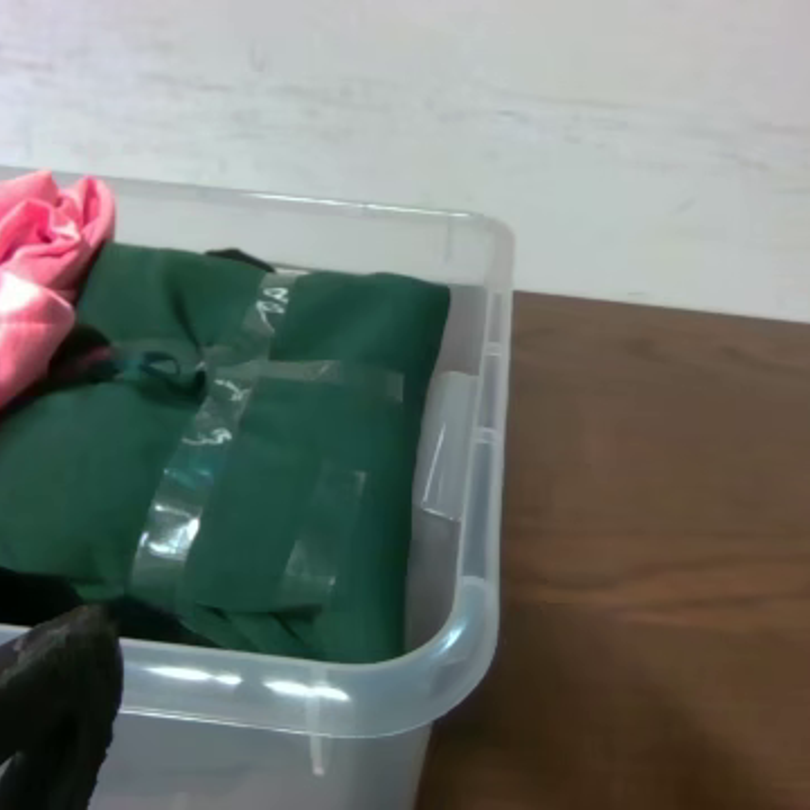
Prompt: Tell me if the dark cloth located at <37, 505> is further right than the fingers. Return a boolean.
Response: False

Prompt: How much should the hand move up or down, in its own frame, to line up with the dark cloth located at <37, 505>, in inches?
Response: 0.8 down

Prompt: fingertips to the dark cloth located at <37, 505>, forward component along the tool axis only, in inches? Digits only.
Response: 2.8

